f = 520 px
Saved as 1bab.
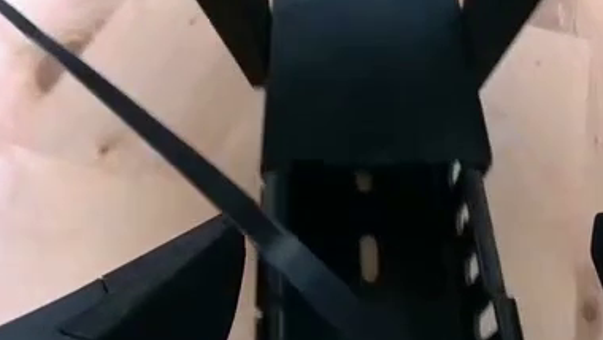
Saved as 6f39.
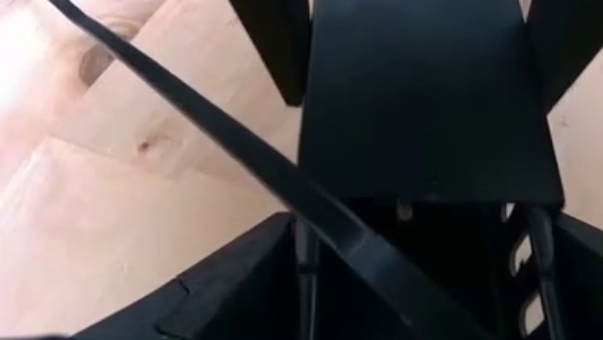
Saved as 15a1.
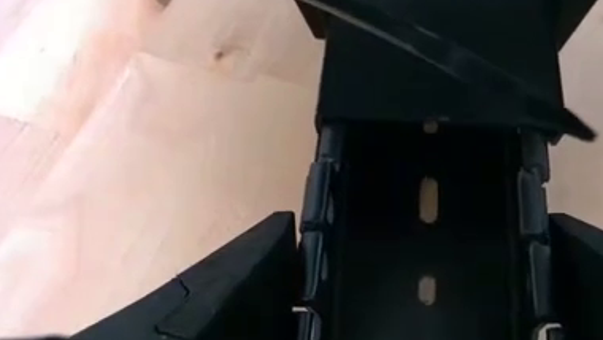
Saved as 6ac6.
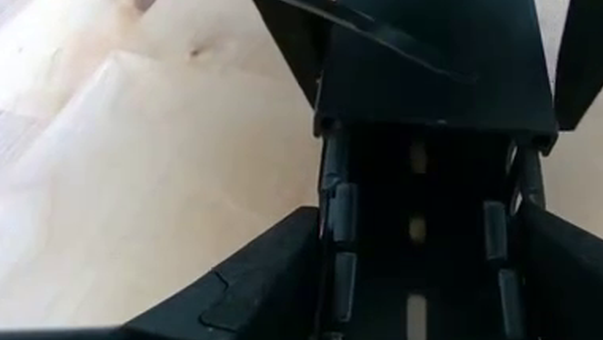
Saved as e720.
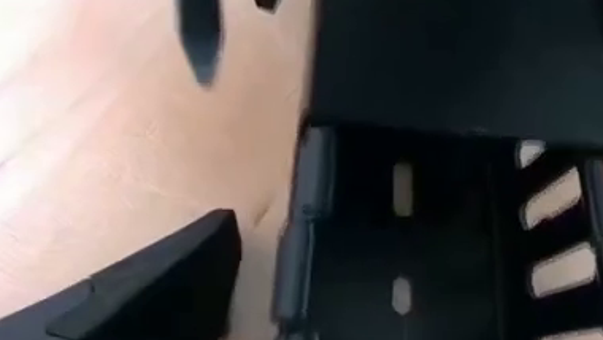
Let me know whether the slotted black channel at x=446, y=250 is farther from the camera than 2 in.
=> yes
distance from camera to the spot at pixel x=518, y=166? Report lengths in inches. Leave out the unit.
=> 4.0
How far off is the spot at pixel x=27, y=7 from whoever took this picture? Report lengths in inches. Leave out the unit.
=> 5.2
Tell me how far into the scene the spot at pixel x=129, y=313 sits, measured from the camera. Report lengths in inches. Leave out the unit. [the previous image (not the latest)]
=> 5.5
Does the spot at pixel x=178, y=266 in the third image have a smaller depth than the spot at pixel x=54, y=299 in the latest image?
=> no
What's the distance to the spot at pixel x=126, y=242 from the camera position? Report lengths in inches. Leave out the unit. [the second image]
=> 5.7
